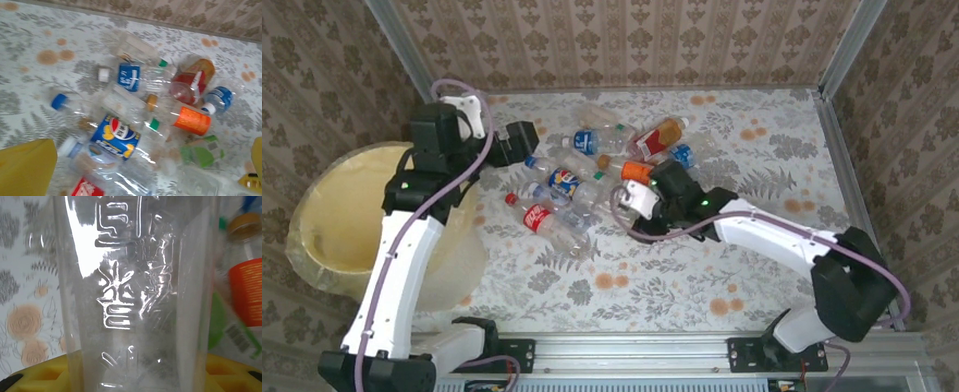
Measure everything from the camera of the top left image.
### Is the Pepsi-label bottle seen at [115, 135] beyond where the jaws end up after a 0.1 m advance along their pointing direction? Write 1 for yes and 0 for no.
1

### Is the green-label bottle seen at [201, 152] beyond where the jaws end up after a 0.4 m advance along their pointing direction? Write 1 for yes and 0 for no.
0

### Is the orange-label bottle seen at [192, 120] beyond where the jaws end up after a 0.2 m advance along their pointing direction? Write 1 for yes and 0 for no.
1

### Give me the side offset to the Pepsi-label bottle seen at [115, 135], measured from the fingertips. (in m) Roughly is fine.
left: 0.06 m

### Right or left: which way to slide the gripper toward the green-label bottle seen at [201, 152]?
right

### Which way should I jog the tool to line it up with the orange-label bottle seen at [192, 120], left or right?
right

